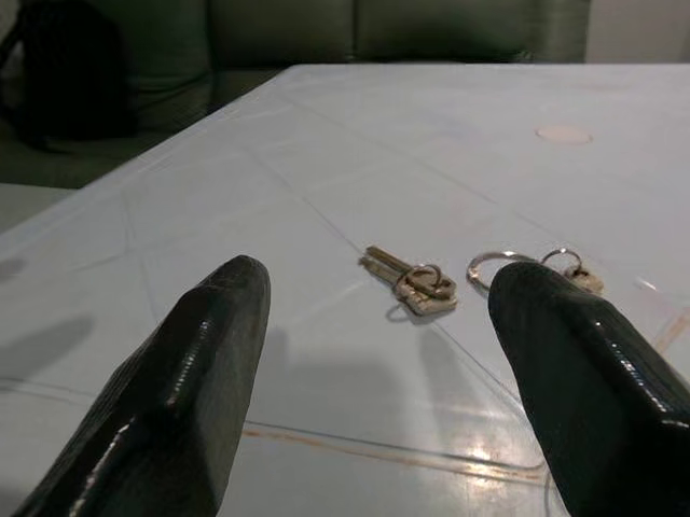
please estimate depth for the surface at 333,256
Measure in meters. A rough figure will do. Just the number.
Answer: 0.24
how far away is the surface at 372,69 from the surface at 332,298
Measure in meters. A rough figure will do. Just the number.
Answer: 0.63
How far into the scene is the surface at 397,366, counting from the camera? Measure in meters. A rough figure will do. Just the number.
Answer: 0.17
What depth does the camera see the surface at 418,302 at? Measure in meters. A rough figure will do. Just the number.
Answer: 0.20
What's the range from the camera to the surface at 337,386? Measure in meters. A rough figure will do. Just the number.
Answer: 0.16
